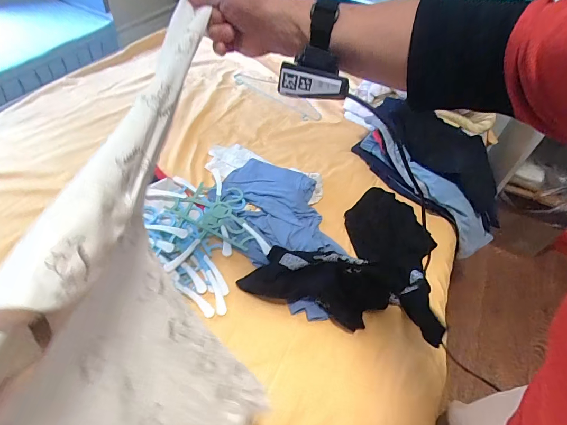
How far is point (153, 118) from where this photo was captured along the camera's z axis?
0.307m

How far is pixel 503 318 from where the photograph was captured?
1.308 metres

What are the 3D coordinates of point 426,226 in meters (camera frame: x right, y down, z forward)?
(0.400, 0.039, 0.976)

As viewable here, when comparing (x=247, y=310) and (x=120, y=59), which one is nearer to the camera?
(x=247, y=310)

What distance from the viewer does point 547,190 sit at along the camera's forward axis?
4.422 feet

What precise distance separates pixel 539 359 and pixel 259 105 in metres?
1.325

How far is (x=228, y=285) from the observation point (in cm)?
78.1

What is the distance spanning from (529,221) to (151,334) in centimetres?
155.0

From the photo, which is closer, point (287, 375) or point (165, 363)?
point (165, 363)

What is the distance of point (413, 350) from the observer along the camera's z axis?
2.390ft

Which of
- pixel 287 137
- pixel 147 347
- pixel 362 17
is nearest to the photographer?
pixel 362 17

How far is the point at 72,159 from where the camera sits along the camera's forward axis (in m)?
1.041

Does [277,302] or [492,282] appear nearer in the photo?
[277,302]

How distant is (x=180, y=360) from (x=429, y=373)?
52.3 cm

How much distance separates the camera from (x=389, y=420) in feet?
2.068

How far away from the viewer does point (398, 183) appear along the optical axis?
42.09 inches

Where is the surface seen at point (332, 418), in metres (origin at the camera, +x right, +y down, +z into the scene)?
(0.088, 0.371, 0.626)

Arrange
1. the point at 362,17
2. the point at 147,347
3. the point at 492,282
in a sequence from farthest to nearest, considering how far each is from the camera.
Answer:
the point at 492,282, the point at 147,347, the point at 362,17

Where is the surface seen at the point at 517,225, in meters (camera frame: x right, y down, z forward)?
(0.947, 0.055, 1.411)

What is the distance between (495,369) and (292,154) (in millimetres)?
1016

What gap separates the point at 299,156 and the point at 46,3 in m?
1.392

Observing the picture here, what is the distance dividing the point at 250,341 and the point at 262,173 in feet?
1.575

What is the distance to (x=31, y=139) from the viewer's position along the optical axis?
3.531 feet
